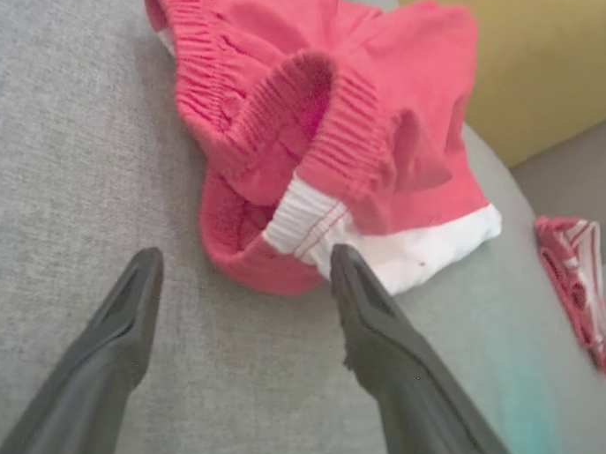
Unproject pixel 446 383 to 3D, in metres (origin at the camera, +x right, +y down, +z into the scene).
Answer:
(0.023, 0.025, 0.072)

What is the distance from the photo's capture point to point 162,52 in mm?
168

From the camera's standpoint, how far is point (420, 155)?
164 mm

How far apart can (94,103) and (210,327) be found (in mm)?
83

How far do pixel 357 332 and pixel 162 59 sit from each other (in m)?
0.14

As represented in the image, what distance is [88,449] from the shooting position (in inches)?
2.32

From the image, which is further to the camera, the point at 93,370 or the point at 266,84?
the point at 266,84

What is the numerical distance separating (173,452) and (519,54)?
0.80 metres

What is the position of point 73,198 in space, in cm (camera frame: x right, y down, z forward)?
(-6.6, -0.8, 11.6)

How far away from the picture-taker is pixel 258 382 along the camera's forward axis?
0.14 m

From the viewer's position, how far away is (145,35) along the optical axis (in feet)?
0.54

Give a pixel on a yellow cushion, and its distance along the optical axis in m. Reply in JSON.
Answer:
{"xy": [518, 2], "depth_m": 0.740}

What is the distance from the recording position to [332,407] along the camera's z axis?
16.8 centimetres

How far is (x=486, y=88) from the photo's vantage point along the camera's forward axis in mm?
766

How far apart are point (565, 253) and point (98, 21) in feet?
1.67

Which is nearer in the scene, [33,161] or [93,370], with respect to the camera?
[93,370]

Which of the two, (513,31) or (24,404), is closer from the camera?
(24,404)

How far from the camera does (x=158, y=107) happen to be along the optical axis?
0.15m
